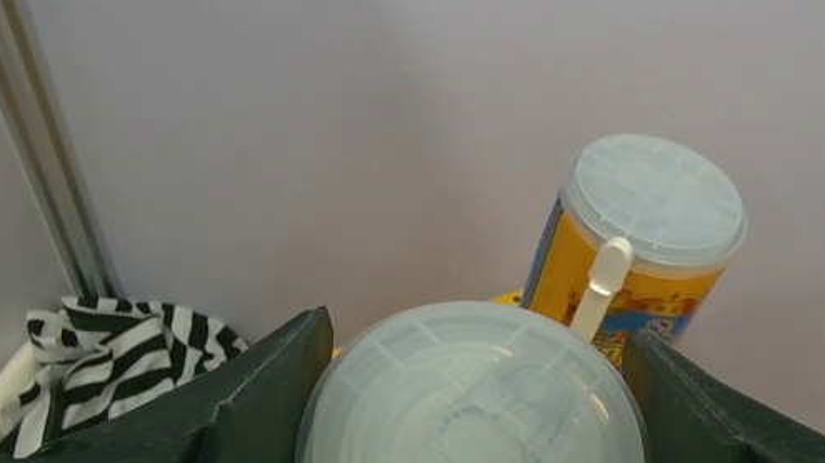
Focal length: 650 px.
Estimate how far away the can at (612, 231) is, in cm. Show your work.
Physical size ≈ 6.1 cm
Edge pixels: (557, 197), (708, 292)
Size in the image = √((708 - 557)² + (292 - 197)²) = 178 px
Distance from the camera = focal length × physical size / size in the image = 650 × 6.1 / 178 = 22.3 cm
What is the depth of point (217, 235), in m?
0.601
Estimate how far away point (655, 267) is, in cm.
20.9
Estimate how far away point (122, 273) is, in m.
0.681
